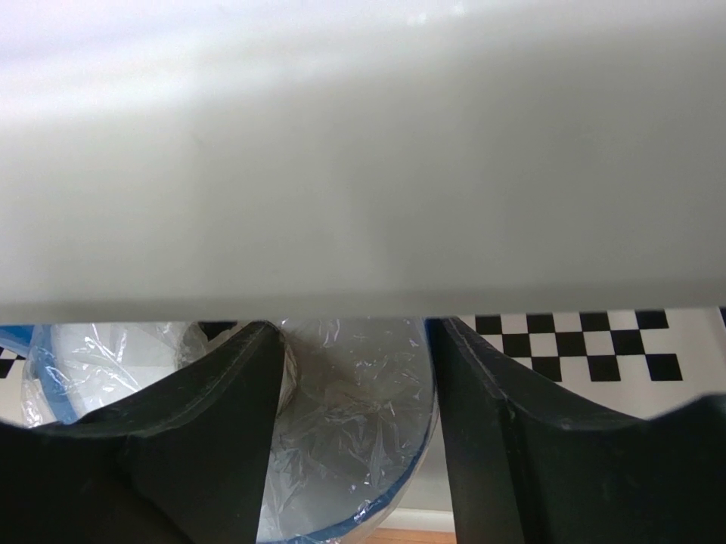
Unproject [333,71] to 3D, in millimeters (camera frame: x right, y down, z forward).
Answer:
(-3, -21, 51)

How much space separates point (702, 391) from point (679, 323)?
3.1 cm

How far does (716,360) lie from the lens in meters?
0.21

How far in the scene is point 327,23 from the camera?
49mm

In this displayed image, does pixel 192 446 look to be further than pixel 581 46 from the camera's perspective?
Yes

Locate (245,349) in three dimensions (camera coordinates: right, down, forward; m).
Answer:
(-0.027, 0.018, 0.113)

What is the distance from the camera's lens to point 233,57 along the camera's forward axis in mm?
51

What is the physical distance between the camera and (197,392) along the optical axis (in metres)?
0.09

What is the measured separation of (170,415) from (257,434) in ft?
0.14

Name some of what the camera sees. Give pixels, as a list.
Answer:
- top panel [356, 170]

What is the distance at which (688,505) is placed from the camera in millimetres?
37

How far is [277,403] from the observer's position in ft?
0.47

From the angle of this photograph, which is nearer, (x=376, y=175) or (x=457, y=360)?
(x=376, y=175)

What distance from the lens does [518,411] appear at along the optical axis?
0.07m

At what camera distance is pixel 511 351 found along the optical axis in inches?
9.10

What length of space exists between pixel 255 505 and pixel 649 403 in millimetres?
173
